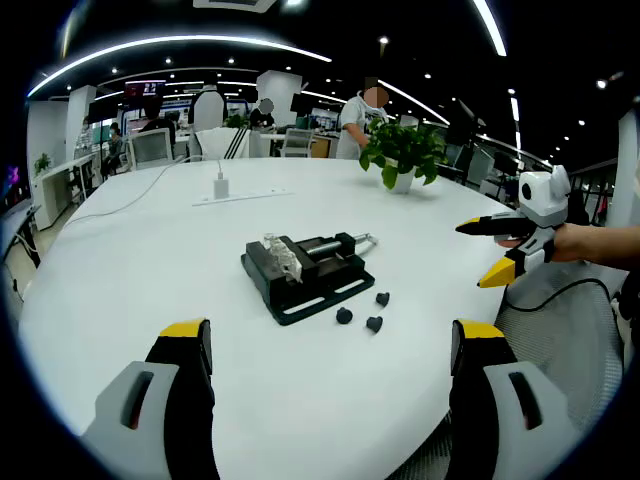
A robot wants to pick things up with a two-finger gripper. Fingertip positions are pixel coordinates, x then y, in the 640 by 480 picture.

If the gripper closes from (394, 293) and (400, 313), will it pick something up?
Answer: No

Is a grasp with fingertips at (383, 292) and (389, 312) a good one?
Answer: Yes

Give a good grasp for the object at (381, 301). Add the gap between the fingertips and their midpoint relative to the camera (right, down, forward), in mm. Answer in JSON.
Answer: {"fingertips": [[358, 295], [404, 306]], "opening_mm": 64, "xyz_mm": [70, 88, 258]}

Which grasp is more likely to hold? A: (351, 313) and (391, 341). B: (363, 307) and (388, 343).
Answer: B

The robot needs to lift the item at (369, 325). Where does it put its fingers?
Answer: [[371, 345], [375, 310]]

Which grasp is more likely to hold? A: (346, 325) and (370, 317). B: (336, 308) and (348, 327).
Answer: B

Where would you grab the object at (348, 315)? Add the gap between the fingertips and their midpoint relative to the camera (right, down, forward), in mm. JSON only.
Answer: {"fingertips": [[329, 321], [354, 314]], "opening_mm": 32, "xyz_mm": [17, 96, 226]}

